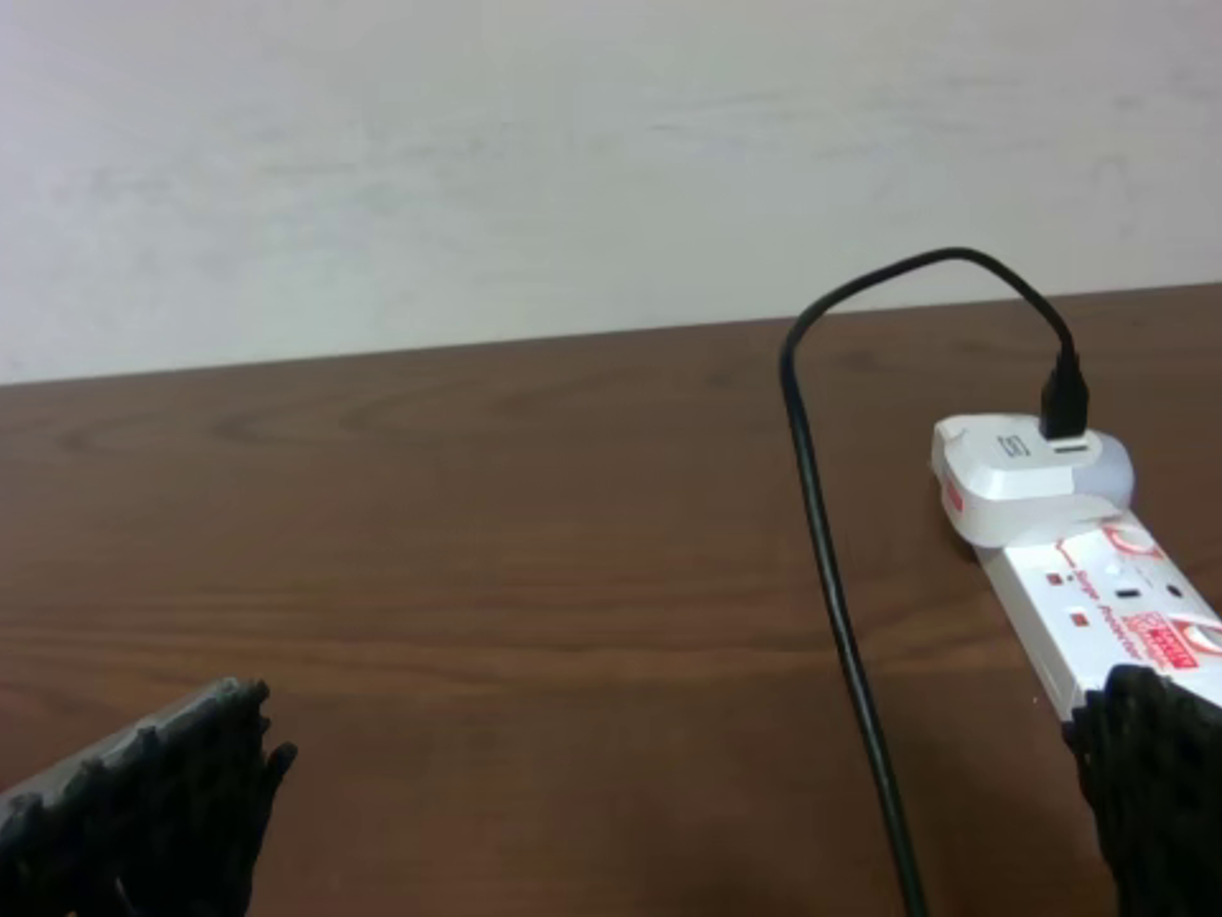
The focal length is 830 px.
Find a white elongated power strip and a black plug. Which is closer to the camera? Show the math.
White elongated power strip: at (1108, 610), depth: about 29.3 cm
Black plug: at (1062, 416), depth: about 33.0 cm
Comparison: 29.3 < 33.0
Closer: white elongated power strip
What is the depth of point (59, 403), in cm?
64.8
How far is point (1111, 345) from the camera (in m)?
0.523
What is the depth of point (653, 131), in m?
0.554
